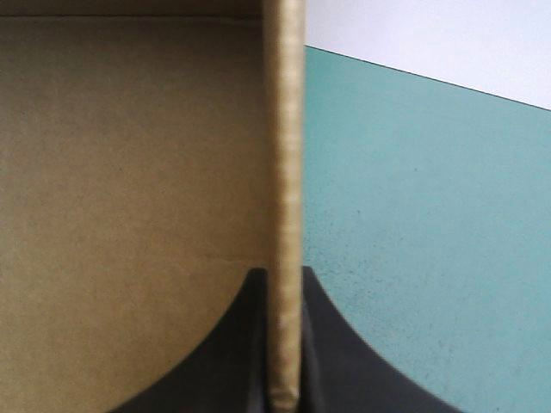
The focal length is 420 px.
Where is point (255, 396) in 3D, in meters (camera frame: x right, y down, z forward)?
(-0.003, 0.031, 0.063)

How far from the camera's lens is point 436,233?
46.4 centimetres

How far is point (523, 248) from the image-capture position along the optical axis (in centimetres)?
45.4

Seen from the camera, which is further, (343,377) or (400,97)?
(400,97)

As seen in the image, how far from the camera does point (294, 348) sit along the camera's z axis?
82mm

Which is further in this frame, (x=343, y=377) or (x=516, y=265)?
(x=516, y=265)

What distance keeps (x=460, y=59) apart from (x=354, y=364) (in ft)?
1.90

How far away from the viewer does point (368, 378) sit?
6.9 centimetres

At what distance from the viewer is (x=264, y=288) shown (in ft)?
0.34

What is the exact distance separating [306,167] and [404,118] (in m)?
0.14

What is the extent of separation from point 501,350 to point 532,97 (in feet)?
1.04

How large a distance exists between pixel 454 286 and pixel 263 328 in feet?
1.33

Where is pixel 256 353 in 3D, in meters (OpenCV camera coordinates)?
(-0.003, 0.030, 0.077)

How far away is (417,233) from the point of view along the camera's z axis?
465mm

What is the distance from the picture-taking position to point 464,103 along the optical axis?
1.775 ft

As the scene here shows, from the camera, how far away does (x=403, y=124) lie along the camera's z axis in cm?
52.9

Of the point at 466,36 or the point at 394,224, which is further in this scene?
the point at 466,36

